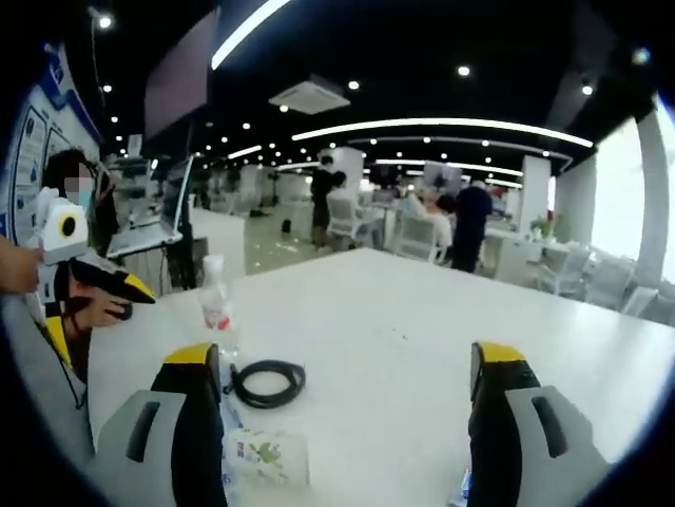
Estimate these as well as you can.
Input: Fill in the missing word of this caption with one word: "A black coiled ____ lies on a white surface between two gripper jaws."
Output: Cable
Input: Compare the spot at (158, 232) with the bottle at (216, 301): which one is closer to the camera? Tell me briefly.
Output: the bottle
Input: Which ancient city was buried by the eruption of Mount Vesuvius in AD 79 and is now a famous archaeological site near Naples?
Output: The city was Pompeii.
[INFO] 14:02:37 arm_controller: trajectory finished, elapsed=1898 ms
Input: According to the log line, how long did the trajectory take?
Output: 1898 ms
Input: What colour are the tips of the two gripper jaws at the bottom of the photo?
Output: Yellow
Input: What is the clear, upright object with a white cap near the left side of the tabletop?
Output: A bottle
